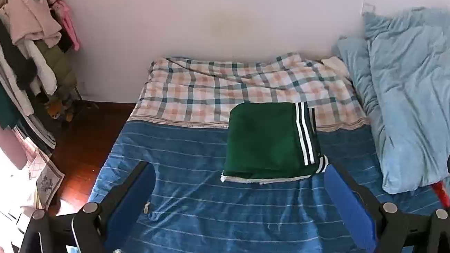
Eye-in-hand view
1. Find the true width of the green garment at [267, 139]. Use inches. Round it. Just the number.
12
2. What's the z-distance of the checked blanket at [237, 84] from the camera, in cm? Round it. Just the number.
106
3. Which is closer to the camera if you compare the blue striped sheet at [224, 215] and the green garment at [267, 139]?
blue striped sheet
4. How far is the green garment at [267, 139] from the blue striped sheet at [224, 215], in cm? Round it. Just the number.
28
